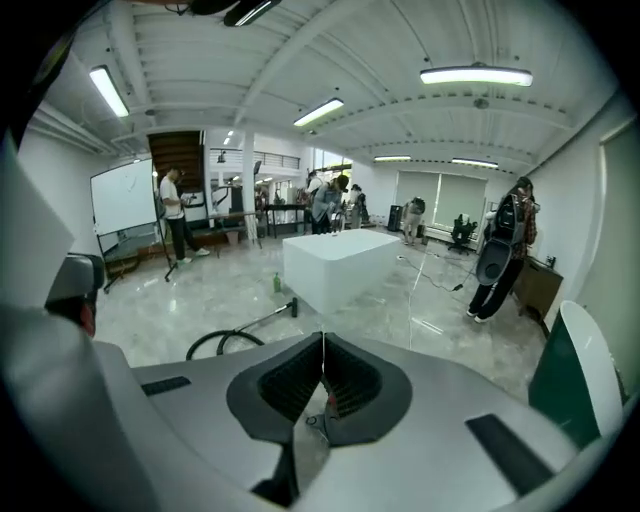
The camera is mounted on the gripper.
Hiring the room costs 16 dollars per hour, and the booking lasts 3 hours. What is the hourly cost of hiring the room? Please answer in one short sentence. Hiring the room costs 16 dollars per hour.
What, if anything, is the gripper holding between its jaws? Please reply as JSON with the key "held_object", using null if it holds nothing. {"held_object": null}
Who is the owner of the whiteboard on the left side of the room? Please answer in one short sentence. The photo does not show who owns the whiteboard, so I cannot tell.
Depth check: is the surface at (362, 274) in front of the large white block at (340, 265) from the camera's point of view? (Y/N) N.
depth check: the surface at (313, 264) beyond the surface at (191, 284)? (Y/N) N.
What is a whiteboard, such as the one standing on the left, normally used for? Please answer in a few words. Writing and drawing with markers
